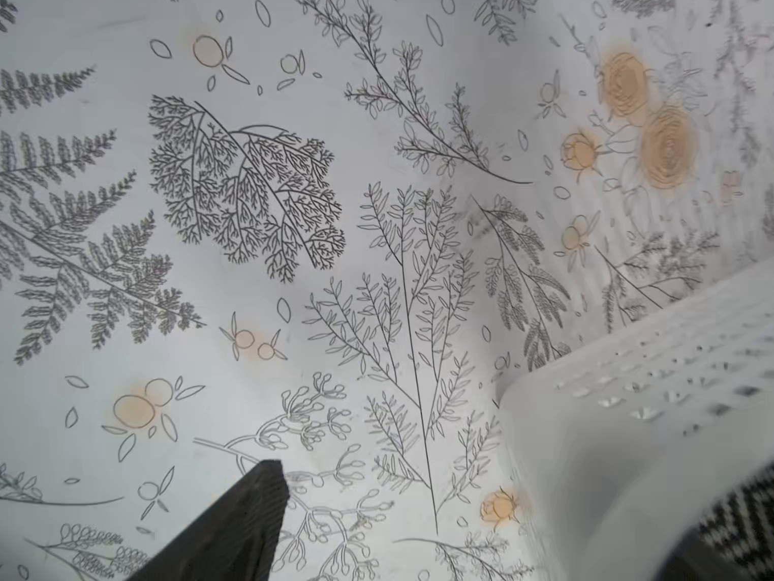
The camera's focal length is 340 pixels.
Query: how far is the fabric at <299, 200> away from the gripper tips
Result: Close to 4 inches.
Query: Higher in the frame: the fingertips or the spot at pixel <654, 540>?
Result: In the frame, the fingertips appear higher than the spot at pixel <654, 540>.
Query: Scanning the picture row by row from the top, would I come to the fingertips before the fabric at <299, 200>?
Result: No.
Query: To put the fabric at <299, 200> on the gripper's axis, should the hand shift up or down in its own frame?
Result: It's up.
